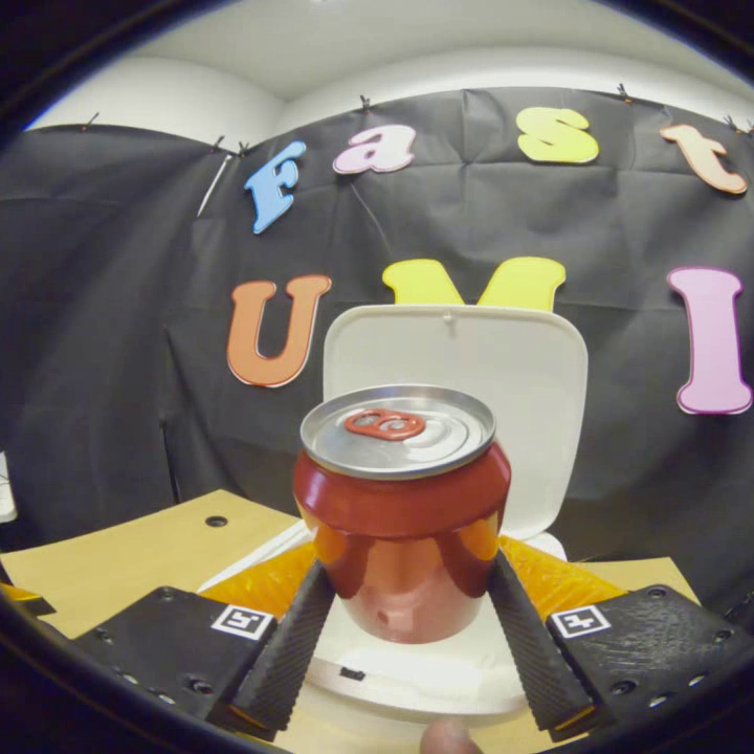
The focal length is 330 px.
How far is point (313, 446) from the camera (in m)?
0.086
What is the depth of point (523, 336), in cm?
22.4
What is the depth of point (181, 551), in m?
0.498
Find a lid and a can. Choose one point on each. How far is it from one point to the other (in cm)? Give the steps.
Lid: pixel (390, 430), depth ≈ 9.2 cm
Can: pixel (403, 472), depth ≈ 7.6 cm
Gap in the image plane ≈ 1.0 cm
Depth gap = 9.2 - 7.6 = 1.6 cm
Distance = sqrt(gap in the image plane^2 + depth gap^2) = sqrt(1.0^2 + 1.6^2) = 1.9 cm
